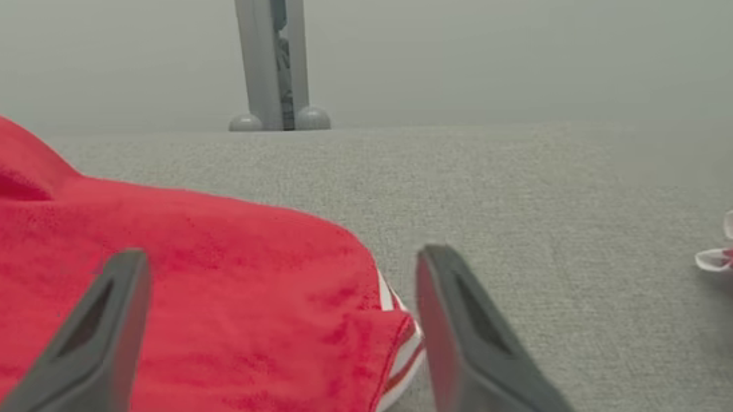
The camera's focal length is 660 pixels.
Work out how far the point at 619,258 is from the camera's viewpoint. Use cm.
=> 30.3 centimeters
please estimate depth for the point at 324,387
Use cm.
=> 17.0 centimeters
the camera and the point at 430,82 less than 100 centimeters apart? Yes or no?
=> Yes
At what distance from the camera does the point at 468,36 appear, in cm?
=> 69.2 centimeters
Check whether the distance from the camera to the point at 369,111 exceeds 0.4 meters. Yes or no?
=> Yes
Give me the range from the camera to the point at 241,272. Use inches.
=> 8.1 inches
